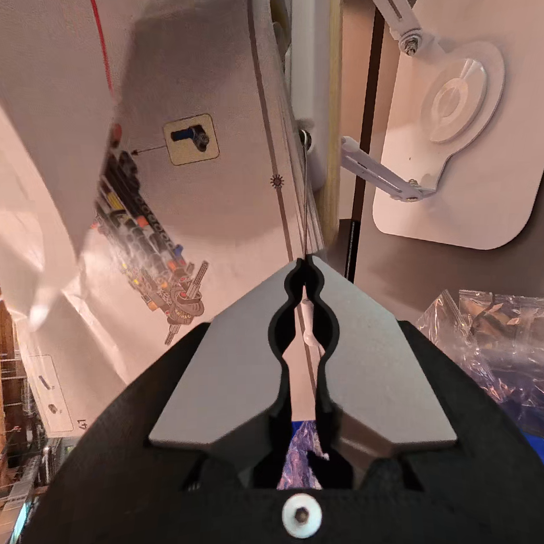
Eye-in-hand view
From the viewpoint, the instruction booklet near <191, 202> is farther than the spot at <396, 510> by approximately 0.118 meters.
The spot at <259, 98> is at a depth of 0.141 meters.
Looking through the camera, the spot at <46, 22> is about 0.102 meters away.
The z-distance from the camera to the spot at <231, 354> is 0.084 meters.
